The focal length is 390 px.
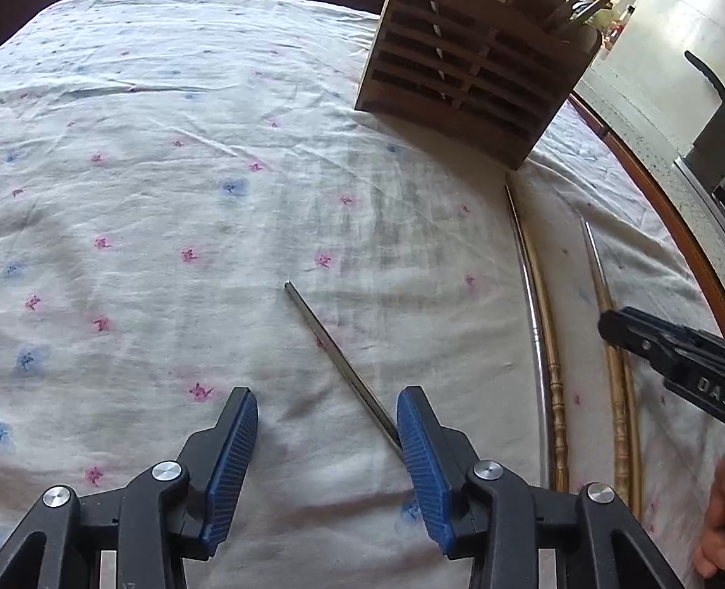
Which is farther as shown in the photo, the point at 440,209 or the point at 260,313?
the point at 440,209

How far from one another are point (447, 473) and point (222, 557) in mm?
85

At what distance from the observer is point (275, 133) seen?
0.24 meters

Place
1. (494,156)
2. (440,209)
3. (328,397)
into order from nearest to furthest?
(328,397), (440,209), (494,156)

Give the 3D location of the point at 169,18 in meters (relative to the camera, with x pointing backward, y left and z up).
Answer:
(-0.320, 0.208, 0.313)

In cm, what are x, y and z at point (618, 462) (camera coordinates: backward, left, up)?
(-18.0, -15.4, -9.8)

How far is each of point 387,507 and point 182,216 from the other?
16.0 cm

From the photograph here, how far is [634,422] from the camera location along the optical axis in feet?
0.64

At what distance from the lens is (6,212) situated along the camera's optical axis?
0.14 metres

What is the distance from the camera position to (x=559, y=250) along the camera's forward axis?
10.74 inches

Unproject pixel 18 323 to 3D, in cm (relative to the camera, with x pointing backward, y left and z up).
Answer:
(-11.7, 14.2, -1.2)

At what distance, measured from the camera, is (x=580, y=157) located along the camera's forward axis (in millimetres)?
427

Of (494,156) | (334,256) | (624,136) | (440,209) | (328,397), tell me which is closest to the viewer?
(328,397)

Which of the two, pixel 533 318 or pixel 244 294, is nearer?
pixel 244 294

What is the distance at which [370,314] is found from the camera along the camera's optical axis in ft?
0.59

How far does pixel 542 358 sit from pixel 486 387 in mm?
46

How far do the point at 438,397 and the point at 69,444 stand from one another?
0.497 feet

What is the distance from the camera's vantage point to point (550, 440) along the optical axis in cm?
17.3

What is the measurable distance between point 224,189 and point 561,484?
9.07 inches

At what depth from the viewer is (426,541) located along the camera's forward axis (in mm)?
129

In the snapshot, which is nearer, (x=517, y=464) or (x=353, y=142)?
(x=517, y=464)

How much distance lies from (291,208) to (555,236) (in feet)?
0.68

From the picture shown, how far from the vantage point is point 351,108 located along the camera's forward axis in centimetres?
28.8
